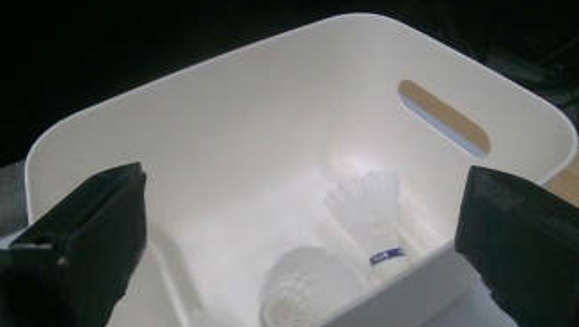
Question: From this vantage point, how far off is the point at <61, 34>, in metres?
Answer: About 0.945 m

Question: Need the closer of the point at <576, 71> and the point at <47, 82> to the camera.
Answer: The point at <47, 82>

Question: What's the camera depth reading for the point at <71, 185>, in metres?
Answer: About 0.239 m

Question: What distance separates the point at <47, 82> from the point at <384, 199>, in metres?
Answer: About 1.022 m

Question: In terms of distance to the camera, which is greater: the point at <494, 276> or the point at <102, 91>?
Answer: The point at <102, 91>

Question: what is distance of the point at <384, 199> to the camera
(in metres)
Answer: About 0.342 m

Question: Taking depth into account, what's the distance between the point at <61, 34> and the point at <102, 91>, in metres?
Answer: About 0.193 m

